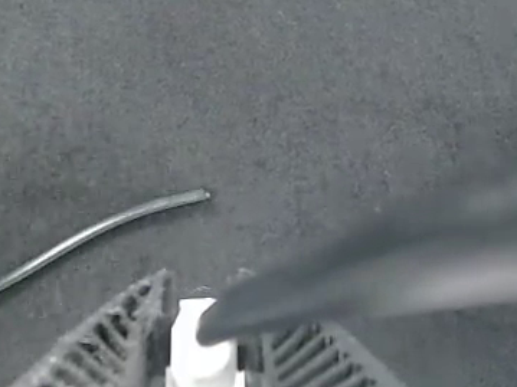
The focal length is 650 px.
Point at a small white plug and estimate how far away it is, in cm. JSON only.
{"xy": [203, 377], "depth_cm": 11.7}
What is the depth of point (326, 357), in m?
0.10
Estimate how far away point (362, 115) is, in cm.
24.5
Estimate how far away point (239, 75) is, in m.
0.24
